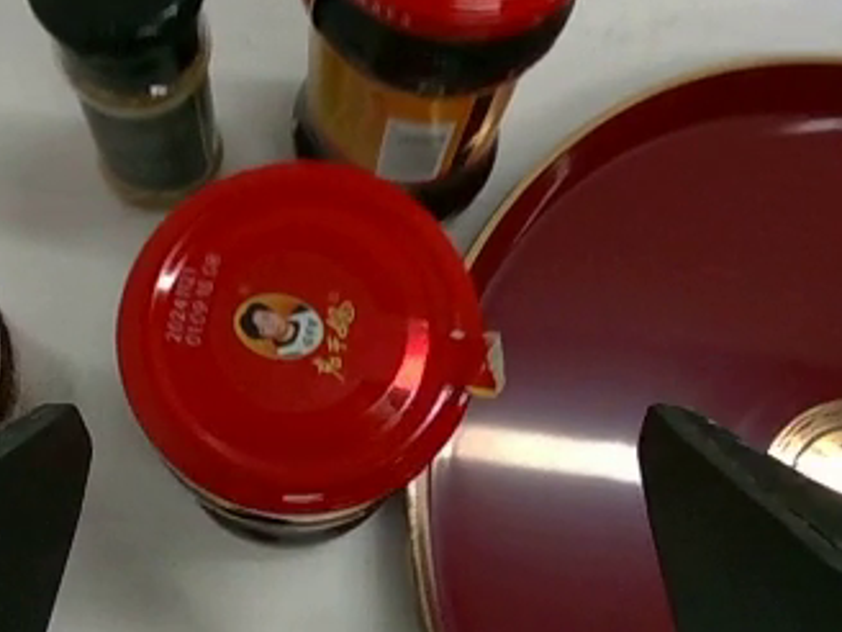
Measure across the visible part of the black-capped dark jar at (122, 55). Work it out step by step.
Physical span ≈ 3.5 cm
Edges: (70, 78), (202, 21)
Span in pixels = sqrt((202 - 70)^2 + (78 - 21)^2) = 144 px
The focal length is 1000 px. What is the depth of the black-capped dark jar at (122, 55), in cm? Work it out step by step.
Depth = focal length * physical span / span in pixels = 1000 * 3.5 / 144 = 24.3 cm
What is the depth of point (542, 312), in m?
0.327
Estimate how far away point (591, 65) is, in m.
0.357
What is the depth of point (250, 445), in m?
0.172
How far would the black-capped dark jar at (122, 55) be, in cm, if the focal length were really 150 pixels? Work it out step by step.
Depth = focal length * physical span / span in pixels = 150 * 3.5 / 144 = 3.6 cm
